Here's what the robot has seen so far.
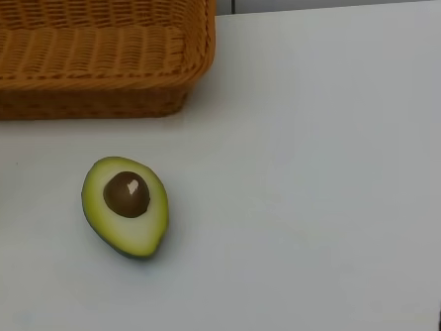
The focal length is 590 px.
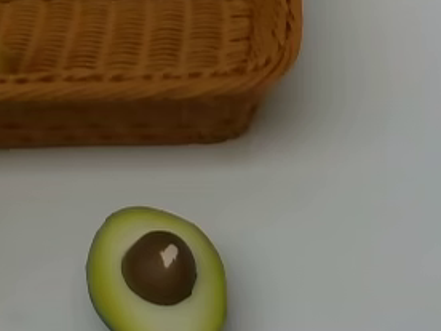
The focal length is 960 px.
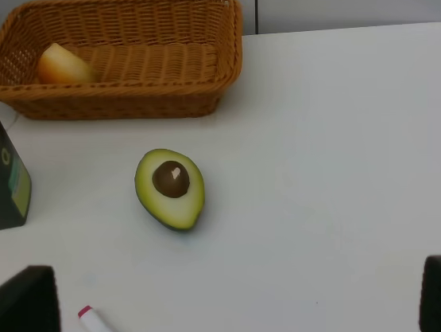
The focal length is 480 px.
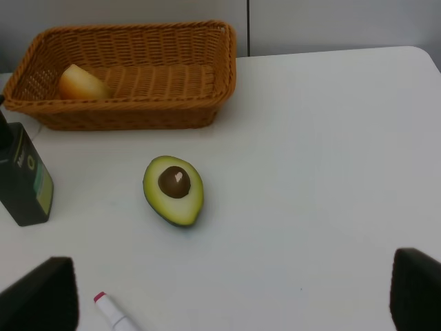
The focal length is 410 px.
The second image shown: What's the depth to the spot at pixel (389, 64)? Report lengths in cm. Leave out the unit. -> 61.2
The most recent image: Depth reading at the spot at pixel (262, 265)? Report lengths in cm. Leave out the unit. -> 41.8
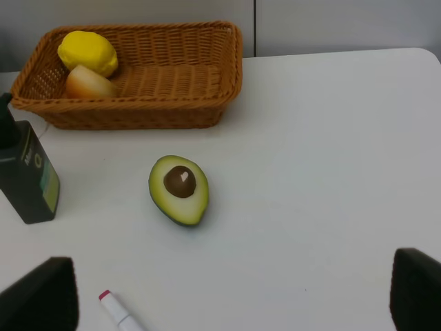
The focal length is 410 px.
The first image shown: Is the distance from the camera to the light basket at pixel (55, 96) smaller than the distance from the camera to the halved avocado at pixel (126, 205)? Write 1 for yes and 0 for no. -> 0
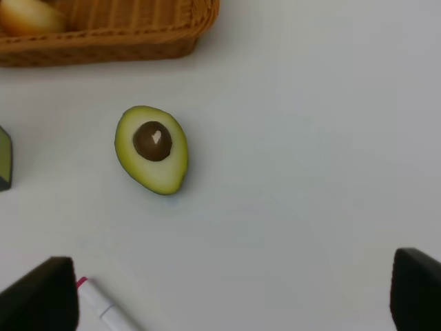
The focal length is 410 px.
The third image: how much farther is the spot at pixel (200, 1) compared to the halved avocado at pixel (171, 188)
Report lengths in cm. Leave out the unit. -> 19.6
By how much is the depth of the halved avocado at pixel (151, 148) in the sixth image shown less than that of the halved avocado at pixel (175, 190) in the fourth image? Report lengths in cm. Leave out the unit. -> 6.7
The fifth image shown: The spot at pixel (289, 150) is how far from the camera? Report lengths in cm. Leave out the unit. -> 53.0
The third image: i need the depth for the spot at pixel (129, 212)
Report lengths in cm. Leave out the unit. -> 47.8
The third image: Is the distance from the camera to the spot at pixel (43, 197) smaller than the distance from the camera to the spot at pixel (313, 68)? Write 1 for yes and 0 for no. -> 1
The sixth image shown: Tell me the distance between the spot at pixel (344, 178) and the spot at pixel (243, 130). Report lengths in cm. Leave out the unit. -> 11.0
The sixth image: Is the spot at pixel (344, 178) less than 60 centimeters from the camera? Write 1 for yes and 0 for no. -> 1
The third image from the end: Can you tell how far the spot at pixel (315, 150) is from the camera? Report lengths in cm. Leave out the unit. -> 52.4
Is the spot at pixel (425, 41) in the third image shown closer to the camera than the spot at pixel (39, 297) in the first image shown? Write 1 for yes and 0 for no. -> 0
